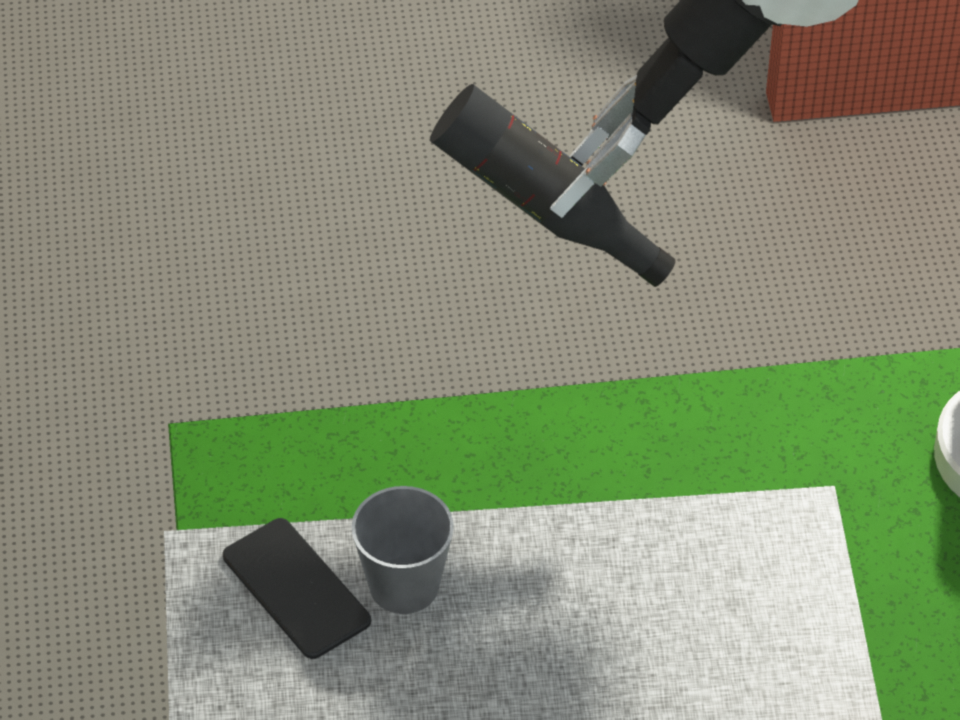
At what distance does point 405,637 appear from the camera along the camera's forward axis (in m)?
2.657

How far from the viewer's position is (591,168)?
99.59 inches

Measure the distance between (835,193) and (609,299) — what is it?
13.63 inches

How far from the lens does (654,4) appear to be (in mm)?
4182

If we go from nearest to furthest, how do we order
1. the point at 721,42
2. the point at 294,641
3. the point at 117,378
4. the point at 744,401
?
the point at 721,42, the point at 294,641, the point at 744,401, the point at 117,378

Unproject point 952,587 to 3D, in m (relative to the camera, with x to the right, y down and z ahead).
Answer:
(0.413, 0.199, 2.694)

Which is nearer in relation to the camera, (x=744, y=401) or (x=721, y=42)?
(x=721, y=42)

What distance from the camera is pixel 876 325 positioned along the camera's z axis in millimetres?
3817

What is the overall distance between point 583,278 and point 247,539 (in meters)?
1.227

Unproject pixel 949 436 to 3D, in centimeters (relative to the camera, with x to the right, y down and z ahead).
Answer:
(42.0, 6.8, 275.7)

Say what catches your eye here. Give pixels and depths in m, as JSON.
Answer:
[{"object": "phone", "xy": [296, 588], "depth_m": 2.679}, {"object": "bottle", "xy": [541, 181], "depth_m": 2.568}]

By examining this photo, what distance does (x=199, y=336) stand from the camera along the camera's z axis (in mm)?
3801

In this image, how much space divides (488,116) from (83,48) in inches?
65.82

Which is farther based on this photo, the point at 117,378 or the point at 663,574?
the point at 117,378

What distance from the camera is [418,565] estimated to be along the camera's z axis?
8.530 feet

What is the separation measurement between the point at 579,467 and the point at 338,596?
0.260m

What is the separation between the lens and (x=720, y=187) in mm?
3965

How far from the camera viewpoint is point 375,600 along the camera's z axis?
2677 millimetres
